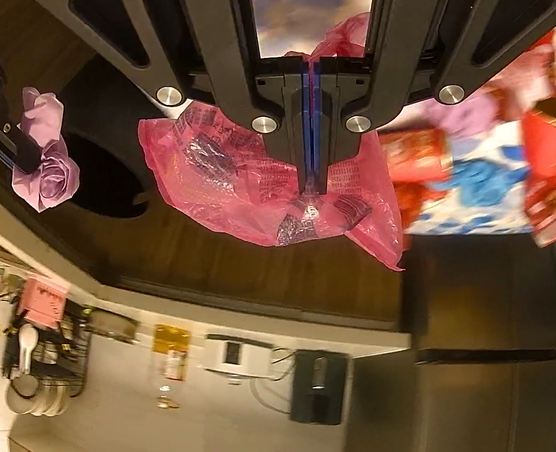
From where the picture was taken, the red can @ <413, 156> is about 25.9 cm away.
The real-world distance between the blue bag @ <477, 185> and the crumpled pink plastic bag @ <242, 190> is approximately 30.9 cm.
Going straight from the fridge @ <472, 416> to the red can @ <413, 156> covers 80.4 cm.
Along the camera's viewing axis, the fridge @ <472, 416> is 59.9 cm out.
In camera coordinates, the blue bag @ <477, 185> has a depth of 30.2 cm.
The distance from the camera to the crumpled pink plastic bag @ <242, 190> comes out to 12.2 cm.
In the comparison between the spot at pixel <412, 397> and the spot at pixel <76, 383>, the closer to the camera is the spot at pixel <412, 397>.
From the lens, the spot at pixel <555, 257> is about 90.2 cm away.
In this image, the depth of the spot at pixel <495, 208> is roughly 37.1 cm.
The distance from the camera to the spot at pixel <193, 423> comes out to 112.1 cm.
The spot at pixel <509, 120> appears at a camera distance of 18.2 cm.
